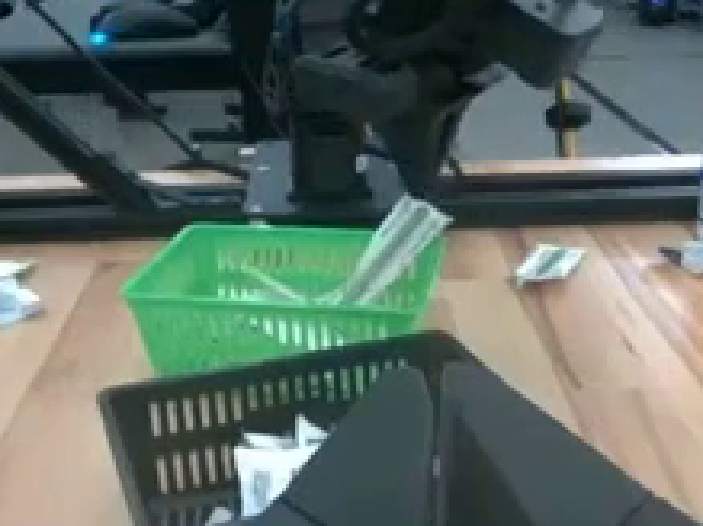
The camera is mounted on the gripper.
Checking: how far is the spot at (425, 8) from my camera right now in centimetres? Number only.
49.7

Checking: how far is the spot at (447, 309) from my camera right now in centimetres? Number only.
62.8

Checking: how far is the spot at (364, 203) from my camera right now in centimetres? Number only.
75.0

